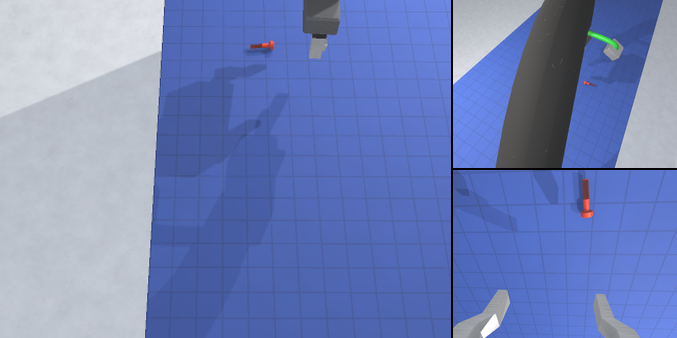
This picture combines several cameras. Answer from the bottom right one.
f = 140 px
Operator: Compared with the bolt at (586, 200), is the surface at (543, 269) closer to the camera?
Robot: No
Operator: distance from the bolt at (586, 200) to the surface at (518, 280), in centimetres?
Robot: 17.8 centimetres
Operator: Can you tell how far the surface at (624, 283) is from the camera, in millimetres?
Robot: 240 millimetres
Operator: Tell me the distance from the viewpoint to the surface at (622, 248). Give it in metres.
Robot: 0.206 metres
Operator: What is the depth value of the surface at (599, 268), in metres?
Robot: 0.227 metres
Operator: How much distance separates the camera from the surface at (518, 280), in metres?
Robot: 0.251 metres
